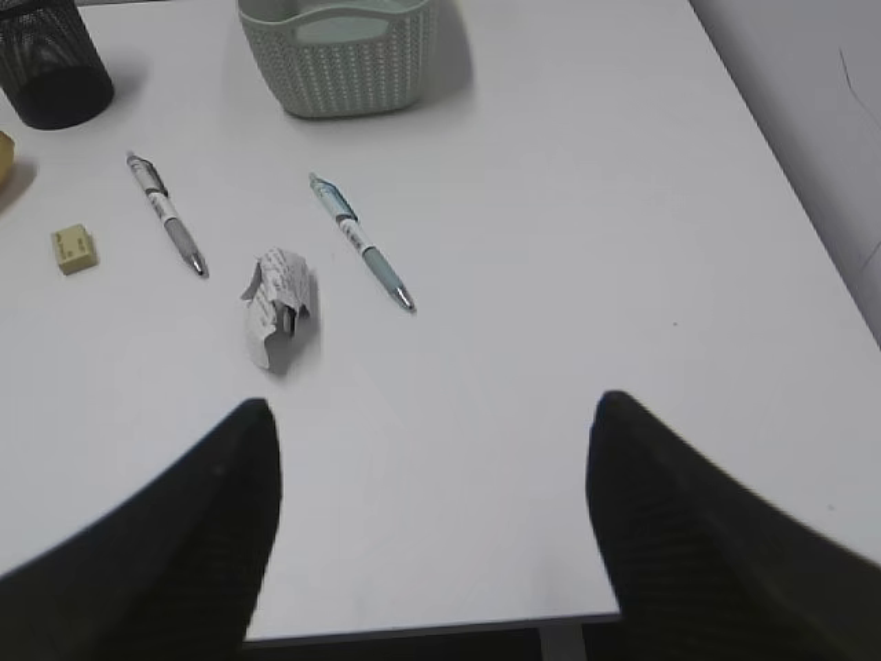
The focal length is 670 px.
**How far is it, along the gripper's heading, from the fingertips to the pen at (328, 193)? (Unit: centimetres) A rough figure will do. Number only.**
37

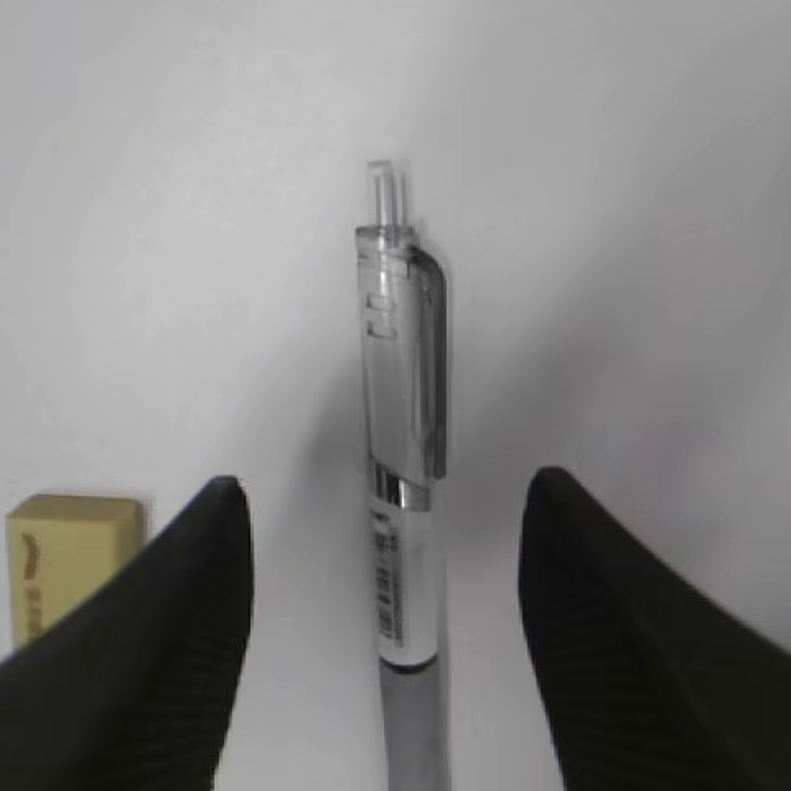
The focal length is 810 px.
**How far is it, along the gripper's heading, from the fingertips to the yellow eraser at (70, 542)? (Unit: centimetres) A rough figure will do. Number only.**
3

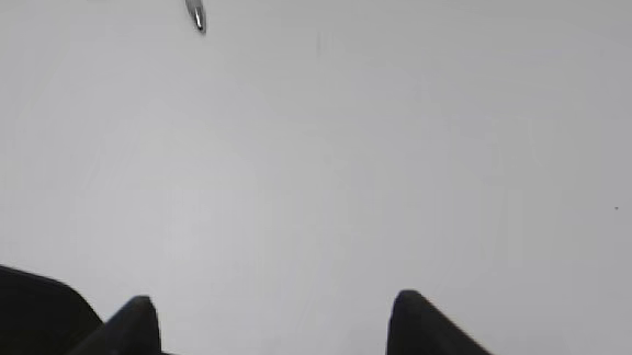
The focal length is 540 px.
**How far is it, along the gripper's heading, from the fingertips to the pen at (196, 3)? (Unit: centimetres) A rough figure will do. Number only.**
32

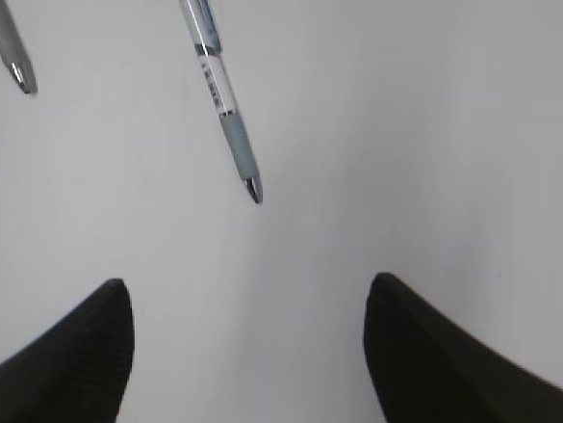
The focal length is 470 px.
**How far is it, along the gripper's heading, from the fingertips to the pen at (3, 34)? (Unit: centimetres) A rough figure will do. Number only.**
17

